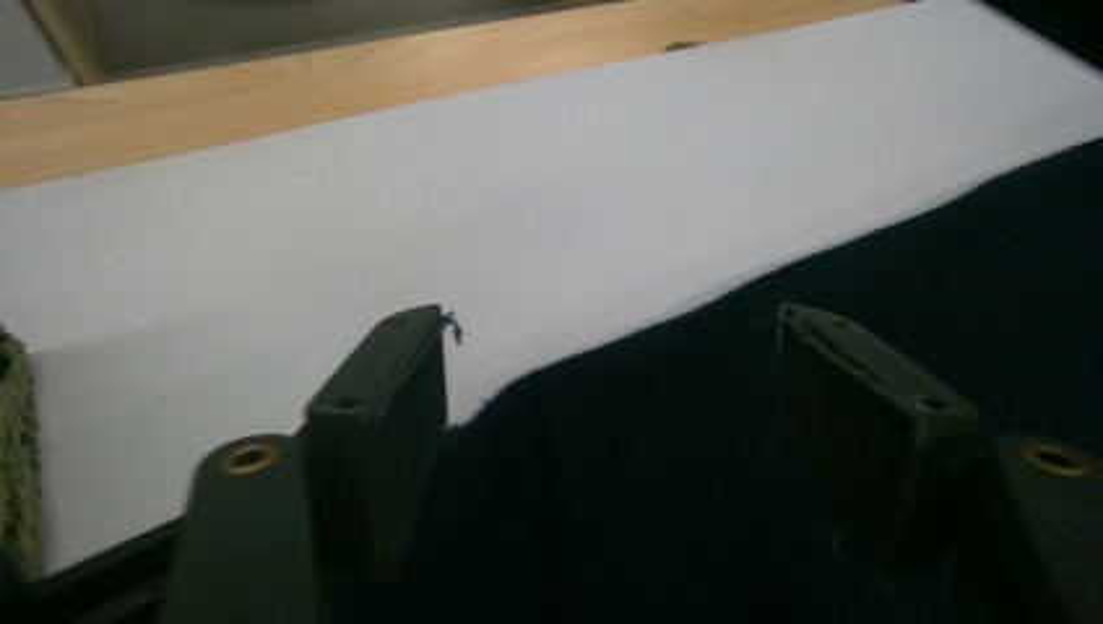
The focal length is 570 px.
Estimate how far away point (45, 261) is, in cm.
20.4
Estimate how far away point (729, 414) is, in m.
0.191
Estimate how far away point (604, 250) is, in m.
0.237
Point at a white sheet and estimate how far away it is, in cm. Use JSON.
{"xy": [560, 204], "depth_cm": 25.1}
